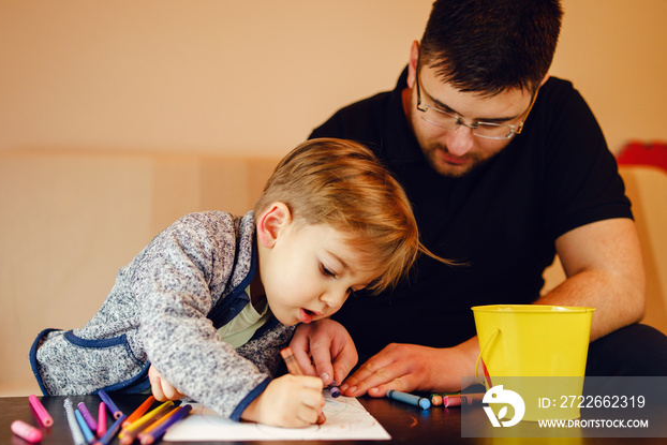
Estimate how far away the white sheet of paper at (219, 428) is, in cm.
63.2
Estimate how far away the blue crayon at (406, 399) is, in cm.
78.0
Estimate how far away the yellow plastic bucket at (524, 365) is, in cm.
66.1
